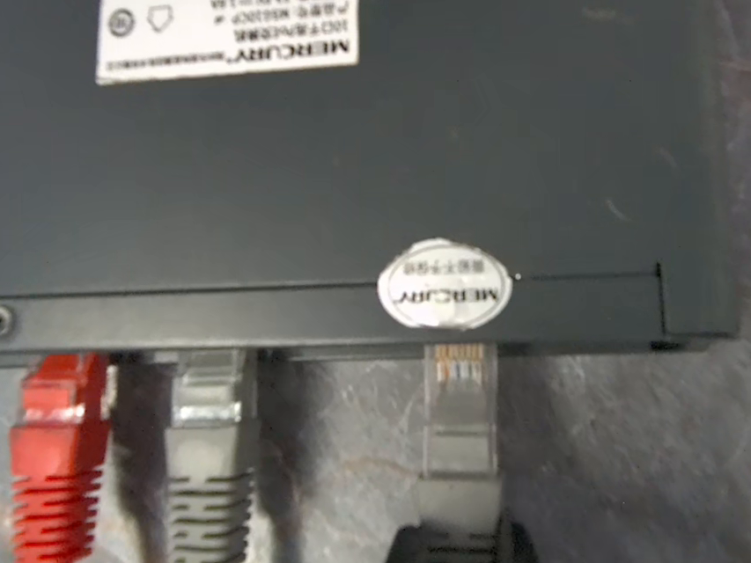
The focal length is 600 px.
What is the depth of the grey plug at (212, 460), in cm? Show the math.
Physical size: about 1.4 cm
Edges: (167, 460), (255, 460)
Size in pixels = 255 - 167 = 88 px
Distance = focal length * physical size / size in pixels = 600 * 1.4 / 88 = 9.5 cm
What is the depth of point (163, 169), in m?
0.098
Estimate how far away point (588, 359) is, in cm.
10.9
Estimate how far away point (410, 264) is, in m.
0.091
